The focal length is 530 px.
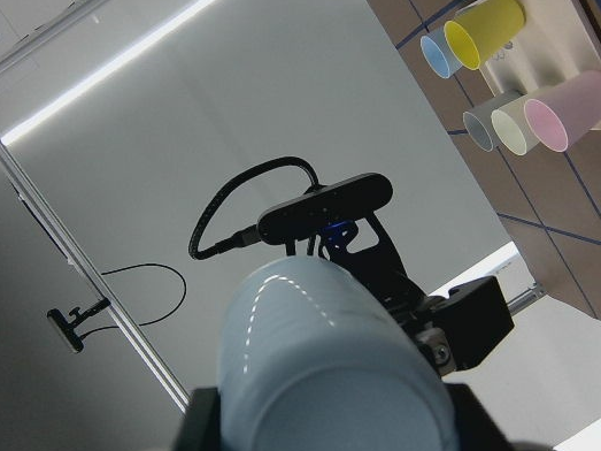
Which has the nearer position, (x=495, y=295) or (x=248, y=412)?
(x=248, y=412)

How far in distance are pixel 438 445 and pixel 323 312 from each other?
0.132ft

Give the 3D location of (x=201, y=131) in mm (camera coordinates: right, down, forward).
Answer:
(-434, -412, 2336)

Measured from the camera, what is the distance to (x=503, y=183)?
3.832 ft

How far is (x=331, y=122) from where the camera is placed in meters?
2.380

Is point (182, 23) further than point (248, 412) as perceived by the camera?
Yes

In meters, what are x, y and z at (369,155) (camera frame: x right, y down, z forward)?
(0.311, -0.314, 2.416)

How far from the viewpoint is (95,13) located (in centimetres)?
122.9

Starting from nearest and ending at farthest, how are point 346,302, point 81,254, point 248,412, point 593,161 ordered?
point 248,412
point 346,302
point 593,161
point 81,254

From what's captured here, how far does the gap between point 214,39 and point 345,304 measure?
2.325 meters

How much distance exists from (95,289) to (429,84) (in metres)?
0.917

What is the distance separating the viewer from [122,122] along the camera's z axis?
7.550 feet

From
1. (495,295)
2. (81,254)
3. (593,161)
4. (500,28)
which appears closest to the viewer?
(495,295)

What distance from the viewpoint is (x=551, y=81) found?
0.755 metres

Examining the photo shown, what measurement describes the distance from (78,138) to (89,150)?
6.5cm

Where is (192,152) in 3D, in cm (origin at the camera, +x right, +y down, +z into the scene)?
(-47.6, -32.2, 234.5)

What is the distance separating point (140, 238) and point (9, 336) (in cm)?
70.6

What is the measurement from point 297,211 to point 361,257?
4.6 cm

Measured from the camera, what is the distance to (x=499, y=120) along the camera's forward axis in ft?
2.539

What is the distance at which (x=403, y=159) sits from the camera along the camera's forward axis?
2.431m

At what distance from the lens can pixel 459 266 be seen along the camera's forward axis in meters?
2.526

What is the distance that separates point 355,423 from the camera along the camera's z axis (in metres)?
0.121
